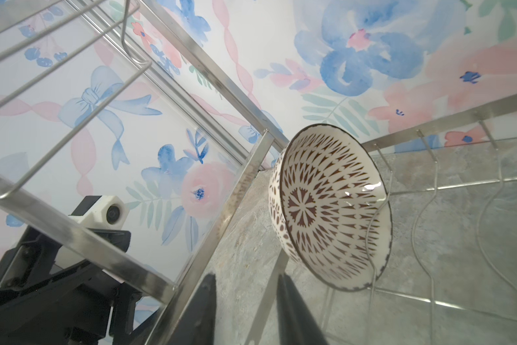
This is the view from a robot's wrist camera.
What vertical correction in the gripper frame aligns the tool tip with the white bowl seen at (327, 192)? The gripper should go 22 mm down.
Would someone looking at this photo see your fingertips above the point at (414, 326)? Yes.
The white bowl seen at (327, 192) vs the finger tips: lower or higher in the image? In the image, the white bowl seen at (327, 192) appears higher than the finger tips.
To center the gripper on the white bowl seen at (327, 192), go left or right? Looks like right.
